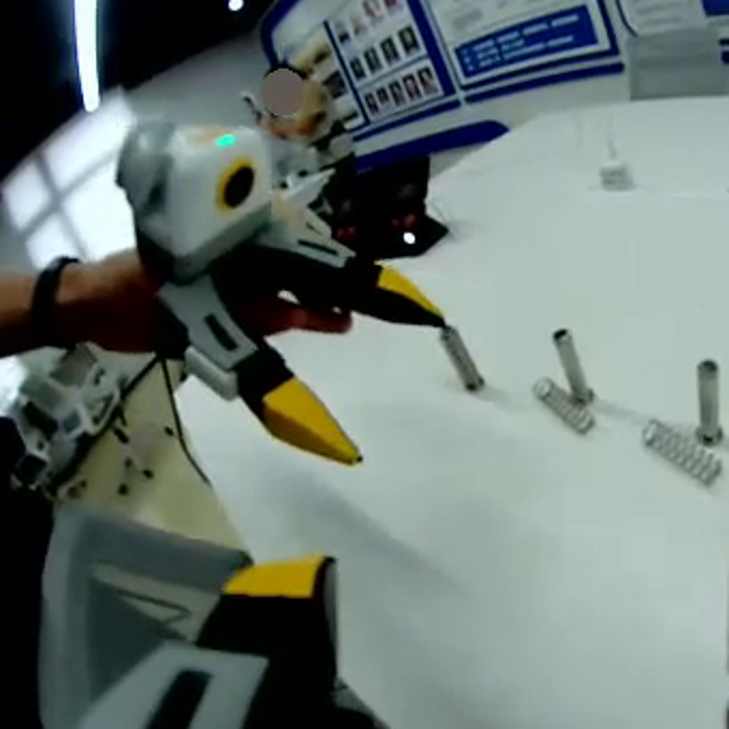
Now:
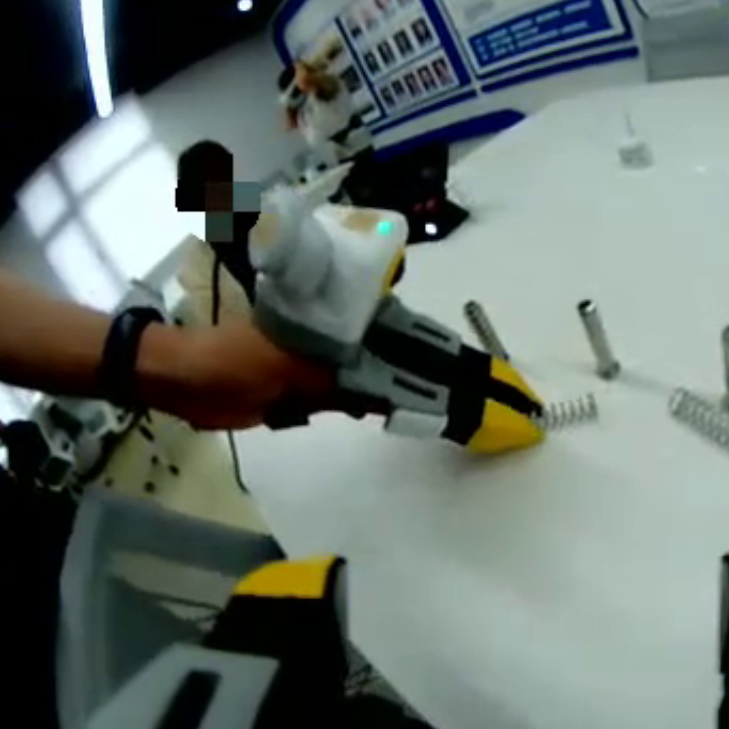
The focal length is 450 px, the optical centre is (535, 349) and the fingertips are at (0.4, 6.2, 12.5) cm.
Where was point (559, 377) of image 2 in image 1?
[532, 404]
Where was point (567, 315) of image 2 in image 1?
[542, 342]
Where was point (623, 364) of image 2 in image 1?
[597, 393]
